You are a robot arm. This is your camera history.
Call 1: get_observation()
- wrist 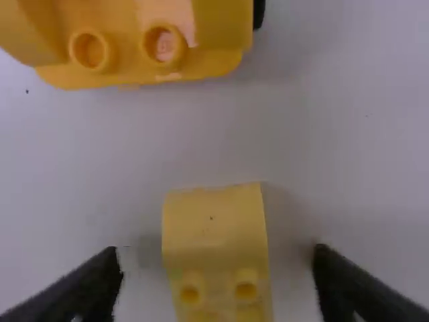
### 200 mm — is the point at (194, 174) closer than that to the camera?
yes

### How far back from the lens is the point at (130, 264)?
around 105 mm

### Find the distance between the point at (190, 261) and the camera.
around 75 mm

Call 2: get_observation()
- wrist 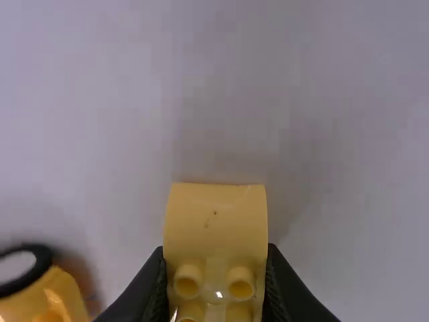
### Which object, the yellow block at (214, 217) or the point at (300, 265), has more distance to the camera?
the point at (300, 265)

